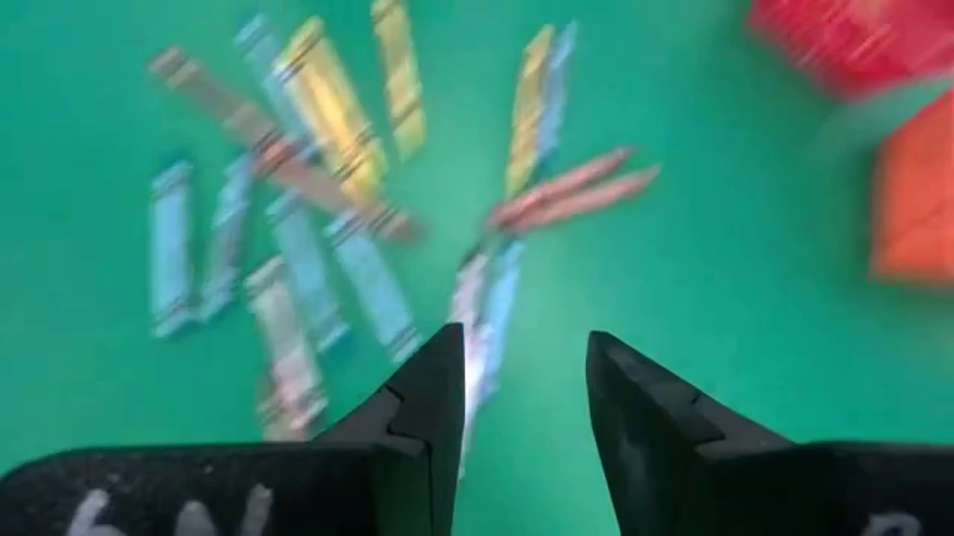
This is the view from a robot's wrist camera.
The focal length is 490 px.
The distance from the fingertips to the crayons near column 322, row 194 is 18.7 centimeters.
